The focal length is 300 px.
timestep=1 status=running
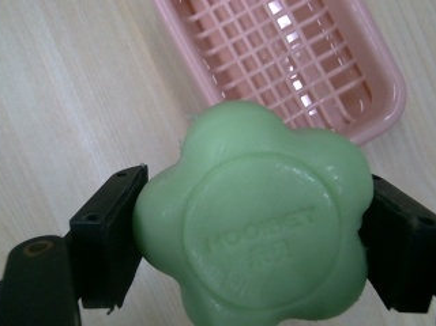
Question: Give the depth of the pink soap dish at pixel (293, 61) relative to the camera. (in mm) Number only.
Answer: 153

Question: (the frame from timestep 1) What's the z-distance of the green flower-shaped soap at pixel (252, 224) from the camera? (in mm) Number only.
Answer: 68

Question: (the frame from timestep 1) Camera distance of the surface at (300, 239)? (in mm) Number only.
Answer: 68

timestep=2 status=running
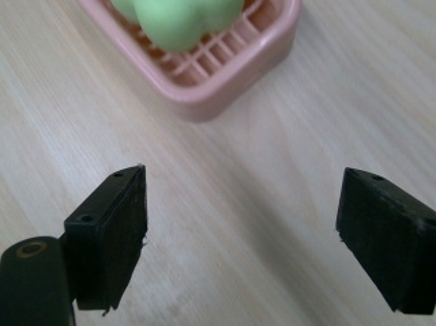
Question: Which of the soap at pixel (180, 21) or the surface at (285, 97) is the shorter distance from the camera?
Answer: soap at pixel (180, 21)

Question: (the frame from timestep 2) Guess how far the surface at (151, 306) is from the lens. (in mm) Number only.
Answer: 162

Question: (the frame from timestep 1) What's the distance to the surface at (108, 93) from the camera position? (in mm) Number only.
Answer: 165

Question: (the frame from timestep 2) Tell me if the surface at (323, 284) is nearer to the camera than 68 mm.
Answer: No.

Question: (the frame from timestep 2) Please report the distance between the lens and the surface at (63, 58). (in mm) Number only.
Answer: 177

